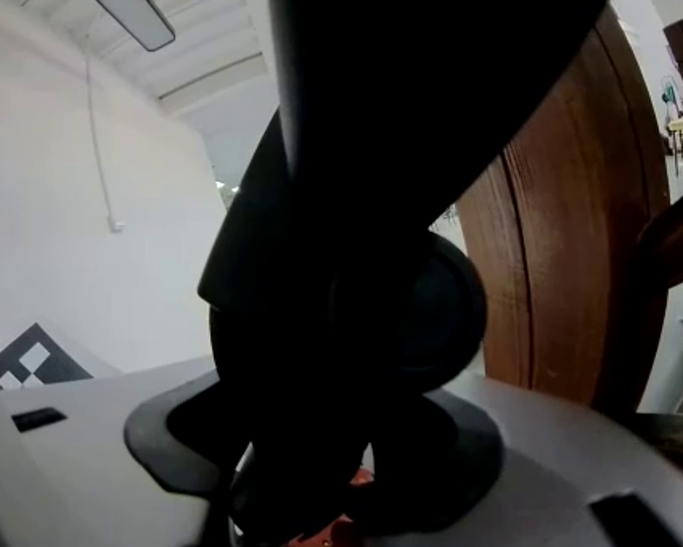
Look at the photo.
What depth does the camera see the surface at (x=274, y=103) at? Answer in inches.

About 103.8 inches

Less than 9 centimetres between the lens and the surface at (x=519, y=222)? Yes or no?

No

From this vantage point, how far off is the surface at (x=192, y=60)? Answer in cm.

About 134.4 centimetres

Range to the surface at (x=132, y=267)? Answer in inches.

About 43.8 inches

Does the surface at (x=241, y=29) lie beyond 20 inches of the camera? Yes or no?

Yes

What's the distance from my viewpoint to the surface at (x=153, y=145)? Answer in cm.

About 152.6 centimetres

